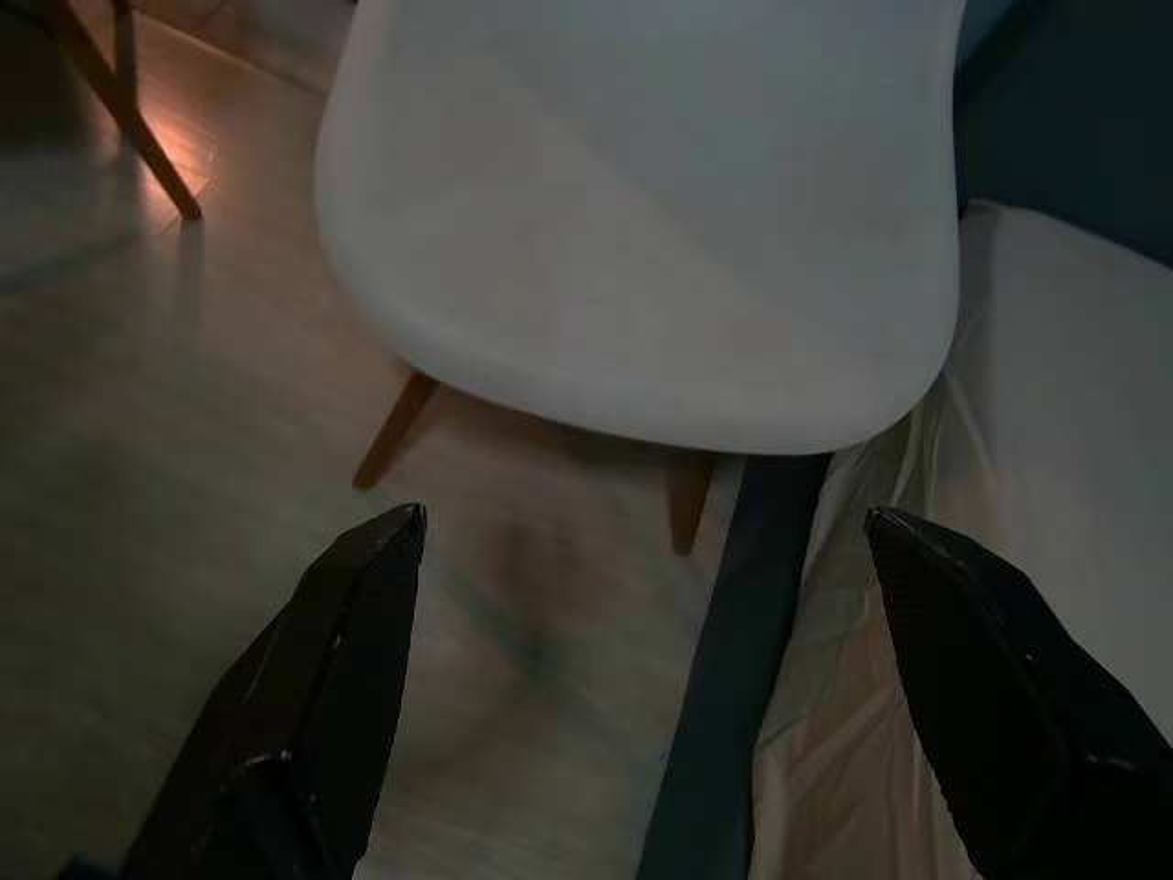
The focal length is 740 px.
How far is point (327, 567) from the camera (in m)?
0.09
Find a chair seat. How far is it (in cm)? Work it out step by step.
Position in the image: (662, 220)
Endpoints: (321, 227), (955, 227)
Size in the image = 955 - 321 = 634 px
Actual size ≈ 46.3 cm
Distance from the camera = focal length · actual size / size in the image = 740 · 46.3 / 634 = 54.0 cm
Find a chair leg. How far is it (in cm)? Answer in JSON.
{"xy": [416, 393], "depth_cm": 70.8}
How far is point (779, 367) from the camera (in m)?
0.50
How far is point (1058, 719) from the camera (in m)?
0.07
